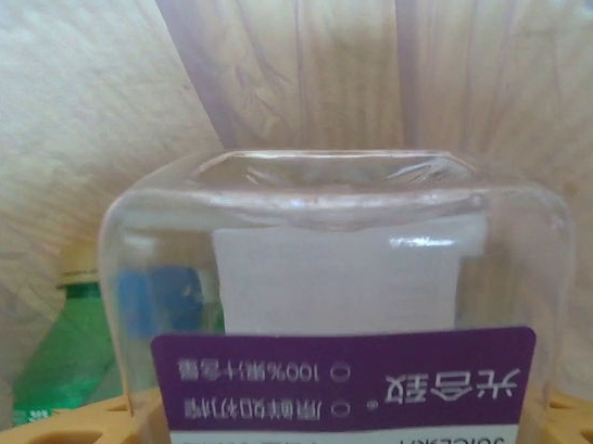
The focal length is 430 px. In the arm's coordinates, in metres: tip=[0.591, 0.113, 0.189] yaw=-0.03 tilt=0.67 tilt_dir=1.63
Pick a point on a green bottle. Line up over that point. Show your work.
Green bottle: at (55, 347)
Spot straight below the gripper: (340, 405)
Gap right in the image: about -0.118 m
Gap up in the image: about 0.011 m
Image right, in the arm's axes = (cos(yaw), sin(yaw)) = (cos(-0.03), sin(-0.03)) = (1.000, -0.030)
Image up, in the arm's axes = (-sin(yaw), cos(yaw)) = (0.030, 1.000)
Move = gap right * image right + gap up * image up = -0.118 * (1.000, -0.030) + 0.011 * (0.030, 1.000) = (-0.118, 0.015) m
Target = tip + move = (0.591, 0.113) + (-0.118, 0.015) = (0.473, 0.128) m
Distance to move = sqrt((-0.118)^2 + 0.015^2) = 0.119 m
Already lined up (within 0.02 m)? 0.119 >= 0.02, so no
